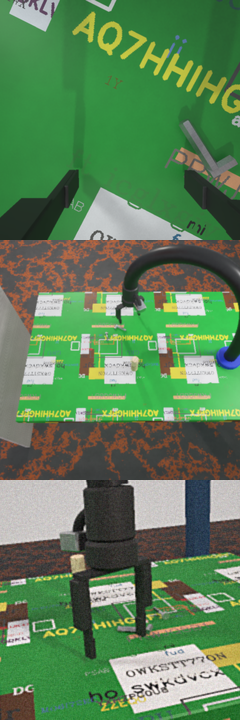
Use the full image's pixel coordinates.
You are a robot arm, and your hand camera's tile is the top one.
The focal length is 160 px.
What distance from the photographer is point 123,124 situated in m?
0.124

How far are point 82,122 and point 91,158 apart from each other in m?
0.029

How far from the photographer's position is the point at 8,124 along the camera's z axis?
0.408ft

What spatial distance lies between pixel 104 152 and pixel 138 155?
0.088 feet

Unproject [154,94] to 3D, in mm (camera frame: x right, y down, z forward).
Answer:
(26, -19, 123)

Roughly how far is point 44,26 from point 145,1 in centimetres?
7.8

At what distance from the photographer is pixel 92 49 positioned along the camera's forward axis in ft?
0.396

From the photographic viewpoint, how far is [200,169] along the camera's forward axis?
0.126m

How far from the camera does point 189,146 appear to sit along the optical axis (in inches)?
4.92

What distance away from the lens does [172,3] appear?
0.389 feet

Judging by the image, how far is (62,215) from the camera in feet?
0.422

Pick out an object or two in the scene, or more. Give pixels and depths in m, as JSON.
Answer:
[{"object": "hex key", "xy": [204, 152], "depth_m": 0.117}]

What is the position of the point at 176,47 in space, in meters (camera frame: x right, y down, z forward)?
(0.041, -0.053, 0.121)

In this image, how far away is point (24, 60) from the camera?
12.1cm

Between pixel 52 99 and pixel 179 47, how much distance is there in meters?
0.104
